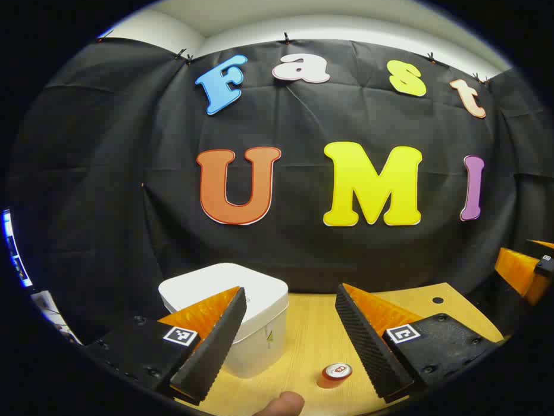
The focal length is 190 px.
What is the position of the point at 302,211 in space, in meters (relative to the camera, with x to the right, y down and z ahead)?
(0.075, 0.013, 0.557)

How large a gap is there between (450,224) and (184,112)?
113.5 centimetres

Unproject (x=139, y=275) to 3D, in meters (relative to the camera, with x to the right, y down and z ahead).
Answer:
(-0.584, 0.312, 0.594)

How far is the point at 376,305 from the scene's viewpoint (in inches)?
3.89

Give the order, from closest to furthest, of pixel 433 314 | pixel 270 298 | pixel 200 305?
1. pixel 200 305
2. pixel 270 298
3. pixel 433 314

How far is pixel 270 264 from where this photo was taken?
59.6cm

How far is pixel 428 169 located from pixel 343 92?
418 millimetres

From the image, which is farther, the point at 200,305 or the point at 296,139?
the point at 296,139

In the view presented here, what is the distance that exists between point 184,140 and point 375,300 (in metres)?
0.766

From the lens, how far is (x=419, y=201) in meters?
0.478

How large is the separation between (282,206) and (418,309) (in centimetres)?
62.4

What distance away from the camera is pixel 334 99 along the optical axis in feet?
1.715

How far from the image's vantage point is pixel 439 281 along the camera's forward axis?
0.500 metres

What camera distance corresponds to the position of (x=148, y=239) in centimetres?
64.9

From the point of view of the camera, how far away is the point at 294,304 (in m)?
0.583

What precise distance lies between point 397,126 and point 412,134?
6.0 cm

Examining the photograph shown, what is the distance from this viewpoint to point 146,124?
0.626 m

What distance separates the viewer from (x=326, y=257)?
562mm

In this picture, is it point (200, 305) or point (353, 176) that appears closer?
point (200, 305)

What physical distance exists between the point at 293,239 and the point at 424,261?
0.493 m

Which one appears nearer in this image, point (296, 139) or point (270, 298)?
point (270, 298)

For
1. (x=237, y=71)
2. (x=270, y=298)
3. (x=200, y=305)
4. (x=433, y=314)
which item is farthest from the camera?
(x=237, y=71)

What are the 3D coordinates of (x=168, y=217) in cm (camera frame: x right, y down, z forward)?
(-41.3, 3.8, 63.6)
